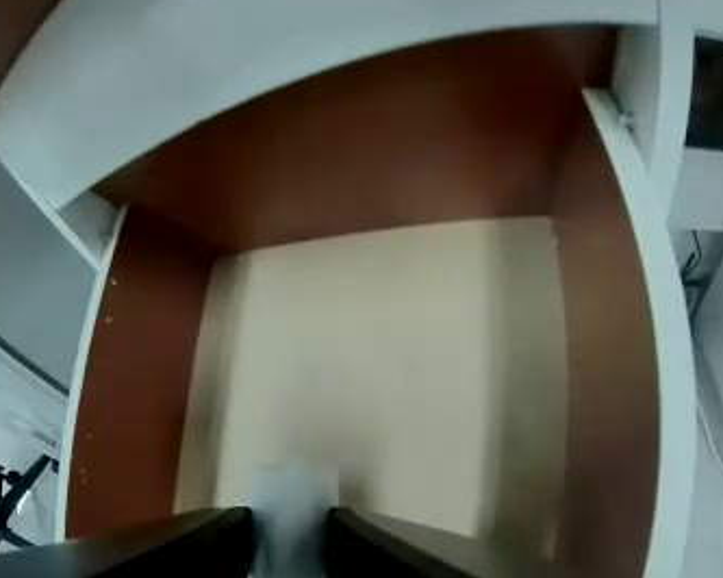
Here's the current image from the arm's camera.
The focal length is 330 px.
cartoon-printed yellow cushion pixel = no cartoon-printed yellow cushion in this image
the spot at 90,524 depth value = 0.130 m
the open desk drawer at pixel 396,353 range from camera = 0.208 m
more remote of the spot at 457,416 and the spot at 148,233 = the spot at 148,233
